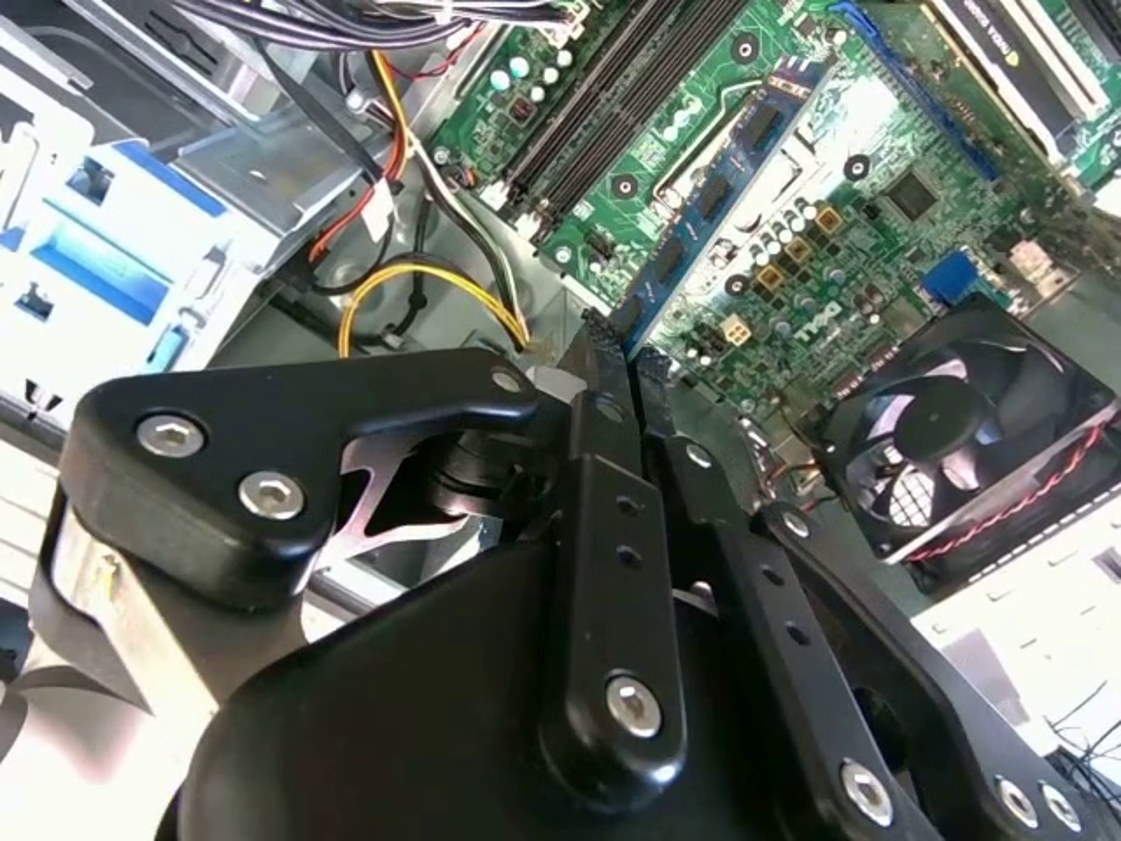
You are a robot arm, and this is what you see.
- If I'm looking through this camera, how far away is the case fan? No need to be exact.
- 0.26 metres
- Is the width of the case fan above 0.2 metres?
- no
